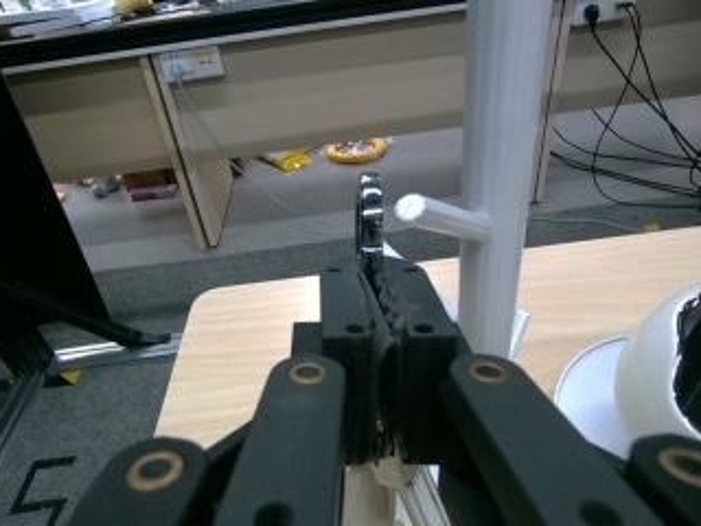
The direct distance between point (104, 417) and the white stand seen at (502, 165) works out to 116cm.
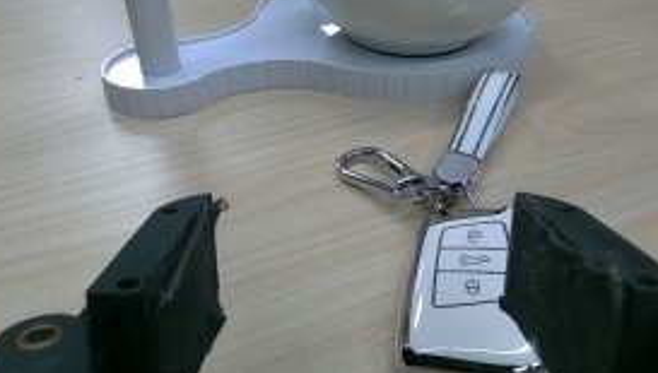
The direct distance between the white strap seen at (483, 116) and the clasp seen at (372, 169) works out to 5cm.
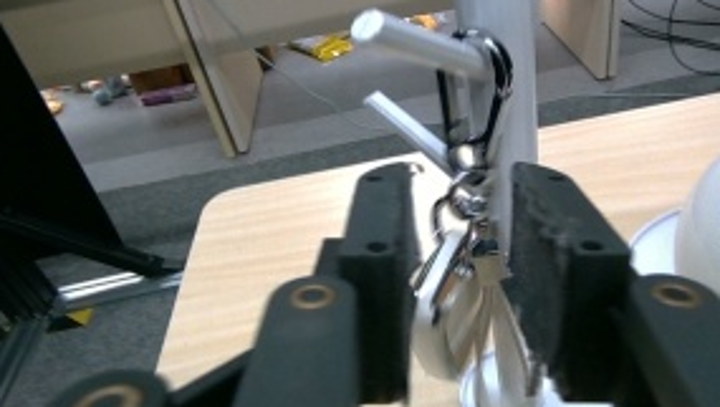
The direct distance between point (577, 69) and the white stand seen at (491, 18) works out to 164cm.
